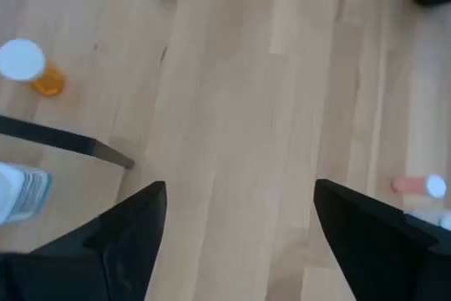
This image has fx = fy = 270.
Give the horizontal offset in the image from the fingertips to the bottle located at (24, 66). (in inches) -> left: 8.2 inches
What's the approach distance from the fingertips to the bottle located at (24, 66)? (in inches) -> 7.7 inches
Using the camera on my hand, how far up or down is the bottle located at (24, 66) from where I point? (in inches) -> up: 1.5 inches
